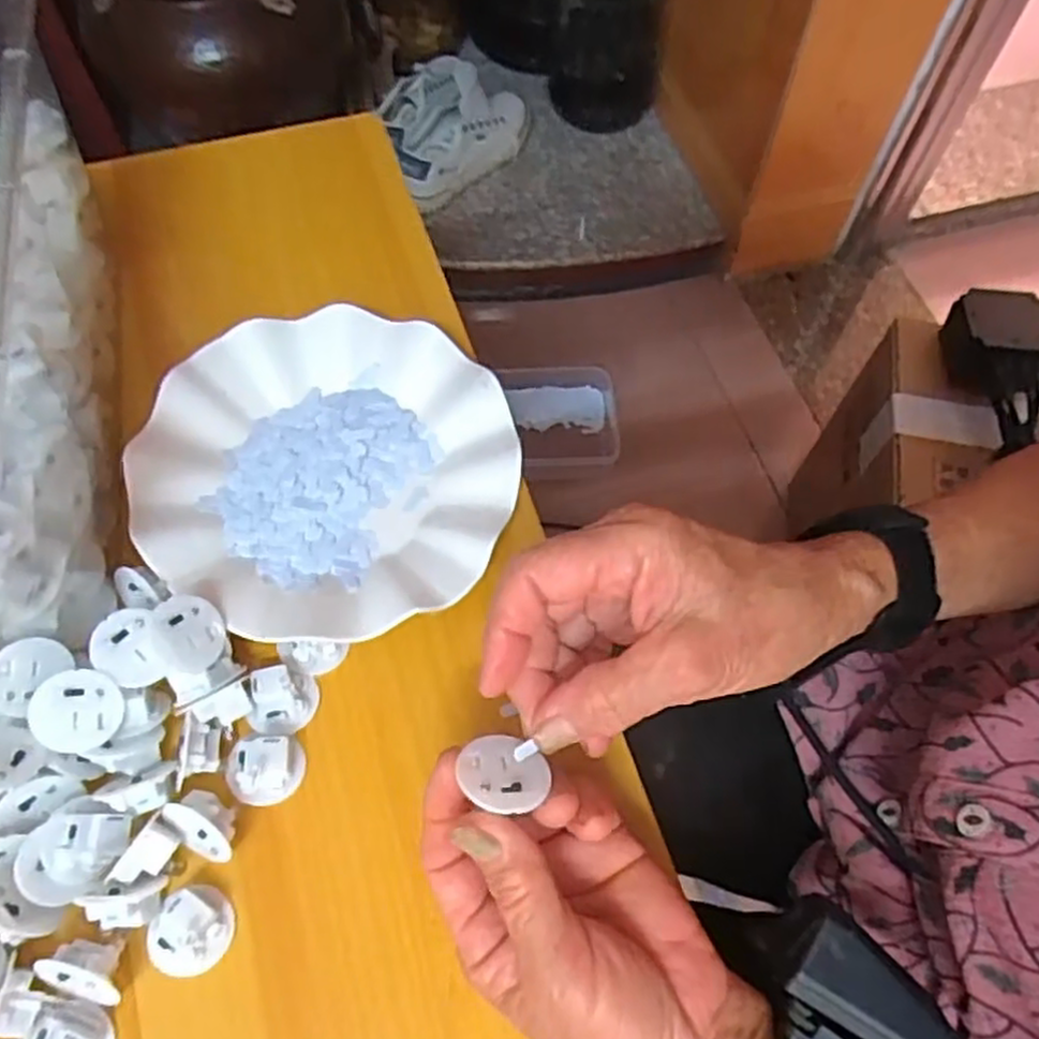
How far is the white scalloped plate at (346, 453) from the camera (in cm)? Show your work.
Edges: (122, 468), (521, 468)
Physical span: about 20.0 cm
Span in pixels = 521 - 122 = 399 px
Focal length: about 800 px
Distance = focal length * physical span / span in pixels = 800 * 20.0 / 399 = 40.1 cm
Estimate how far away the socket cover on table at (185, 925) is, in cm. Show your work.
Edges: (191, 883), (191, 978)
Physical span: about 3.8 cm
Span in pixels = 978 - 883 = 95 px
Distance = focal length * physical span / span in pixels = 800 * 3.8 / 95 = 32.0 cm
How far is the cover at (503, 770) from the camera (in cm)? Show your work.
Edges: (454, 775), (552, 775)
Physical span: about 3.4 cm
Span in pixels = 552 - 454 = 98 px
Distance = focal length * physical span / span in pixels = 800 * 3.4 / 98 = 27.8 cm
